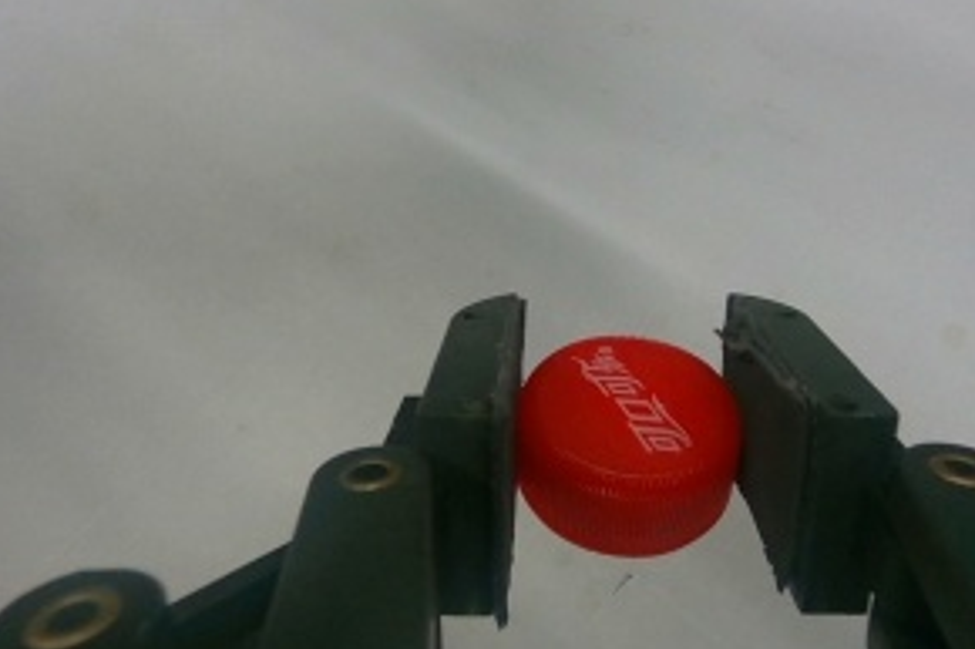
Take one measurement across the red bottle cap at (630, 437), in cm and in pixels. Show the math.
True size ≈ 2.8 cm
Edges: (630, 337), (630, 556)
Apparent size = 556 - 337 = 219 px
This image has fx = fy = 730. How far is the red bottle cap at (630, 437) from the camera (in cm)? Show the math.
Distance = focal length × true size / apparent size = 730 × 2.8 / 219 = 9.3 cm
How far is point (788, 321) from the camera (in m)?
0.094
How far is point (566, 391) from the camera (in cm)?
9.2
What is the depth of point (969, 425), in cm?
18.5
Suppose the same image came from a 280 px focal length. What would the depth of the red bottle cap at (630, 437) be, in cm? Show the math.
Distance = focal length × true size / apparent size = 280 × 2.8 / 219 = 3.6 cm
